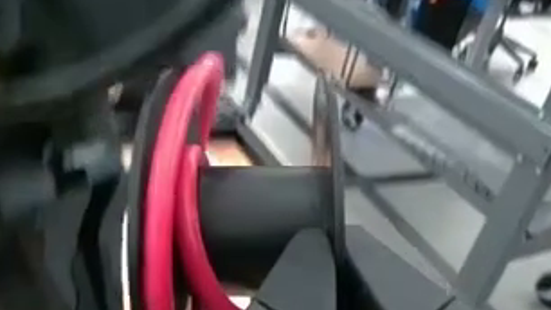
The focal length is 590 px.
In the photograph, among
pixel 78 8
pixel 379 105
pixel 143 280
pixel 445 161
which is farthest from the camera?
pixel 379 105

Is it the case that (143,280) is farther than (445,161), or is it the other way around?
(445,161)

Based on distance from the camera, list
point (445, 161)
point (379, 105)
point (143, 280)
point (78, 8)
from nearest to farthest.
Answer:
point (143, 280), point (78, 8), point (445, 161), point (379, 105)

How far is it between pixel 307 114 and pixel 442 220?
809 mm

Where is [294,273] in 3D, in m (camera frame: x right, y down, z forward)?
(0.003, 0.017, 0.082)

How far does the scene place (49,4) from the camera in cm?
16.2

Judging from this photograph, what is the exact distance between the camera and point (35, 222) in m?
0.162

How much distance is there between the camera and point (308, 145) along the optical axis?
2369 mm

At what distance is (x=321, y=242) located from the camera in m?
0.095

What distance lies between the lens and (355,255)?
0.090 meters

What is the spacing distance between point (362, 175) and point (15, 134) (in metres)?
2.133

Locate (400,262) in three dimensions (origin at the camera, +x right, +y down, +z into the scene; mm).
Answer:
(19, 16, 88)

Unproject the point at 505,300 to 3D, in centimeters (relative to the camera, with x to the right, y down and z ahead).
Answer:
(68.9, 43.5, 174.6)

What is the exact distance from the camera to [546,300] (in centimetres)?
174.7

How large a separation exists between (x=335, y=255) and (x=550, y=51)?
158.45 inches

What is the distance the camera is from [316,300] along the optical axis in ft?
0.242

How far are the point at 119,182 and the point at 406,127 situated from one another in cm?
148.7

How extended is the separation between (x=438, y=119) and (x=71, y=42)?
5.258ft

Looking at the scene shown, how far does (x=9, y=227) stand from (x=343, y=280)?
0.111 metres

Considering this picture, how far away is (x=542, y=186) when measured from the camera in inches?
47.98

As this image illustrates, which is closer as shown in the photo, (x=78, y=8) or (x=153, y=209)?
(x=153, y=209)

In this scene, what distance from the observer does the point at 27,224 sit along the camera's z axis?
16.2cm

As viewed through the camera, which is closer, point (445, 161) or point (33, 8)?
point (33, 8)
